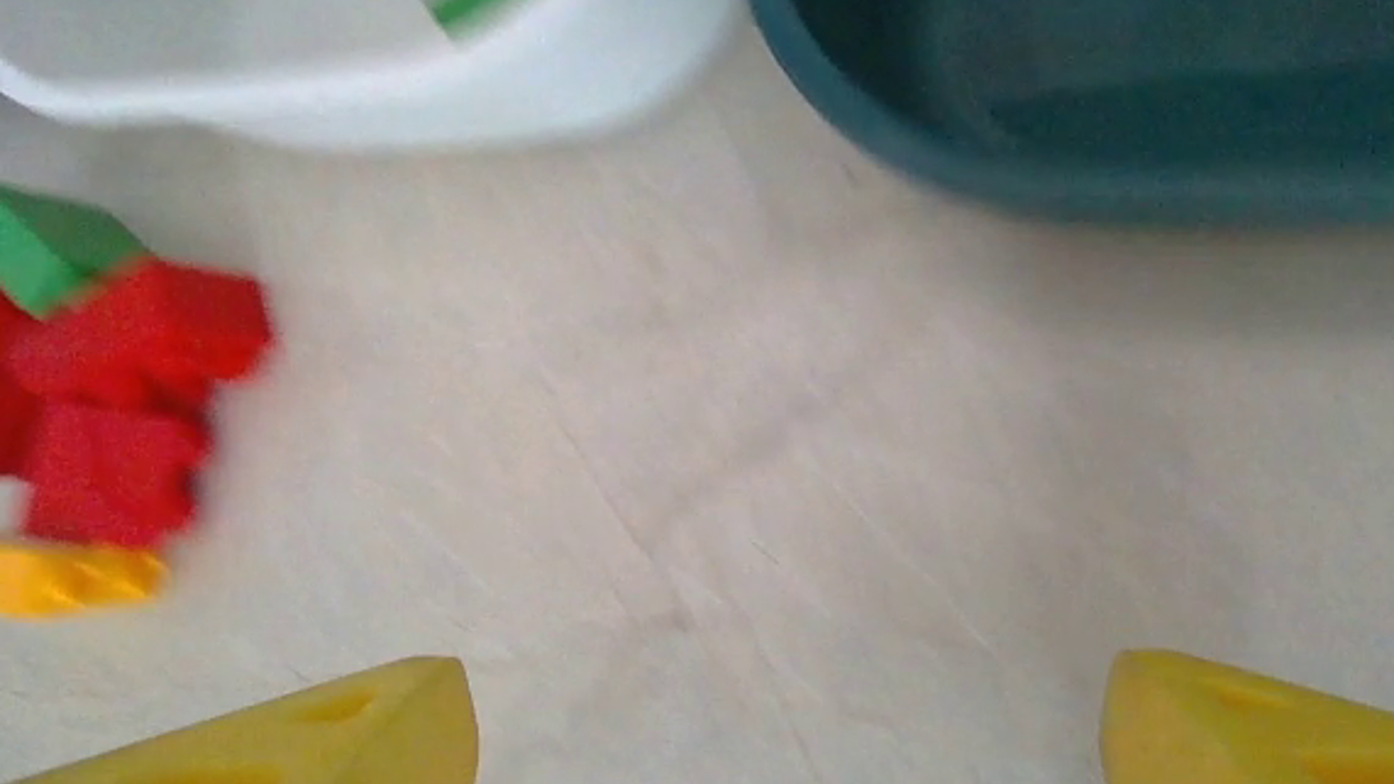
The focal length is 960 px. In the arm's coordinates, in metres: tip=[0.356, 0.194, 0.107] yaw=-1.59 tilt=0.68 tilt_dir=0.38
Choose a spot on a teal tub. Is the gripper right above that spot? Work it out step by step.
Teal tub: pixel (1151, 123)
Spot straight below the gripper: (928, 603)
Offset right in the image ≈ 0.044 m
Offset up in the image ≈ 0.087 m
Image right, in the arm's axes = (cos(yaw), sin(yaw)) = (cos(-1.59), sin(-1.59)) = (-0.019, -1.000)
Image up, in the arm's axes = (-sin(yaw), cos(yaw)) = (1.000, -0.019)
Move = offset right × image right + offset up × image up = 0.044 × (-0.019, -1.000) + 0.087 × (1.000, -0.019) = (0.086, -0.046) m
Target = tip + move = (0.356, 0.194) + (0.086, -0.046) = (0.442, 0.148) m
Length of the move = √(0.086² + (-0.046)²) = 0.098 m
Lined up (within 0.02 m)? 0.098 ≥ 0.02, so no
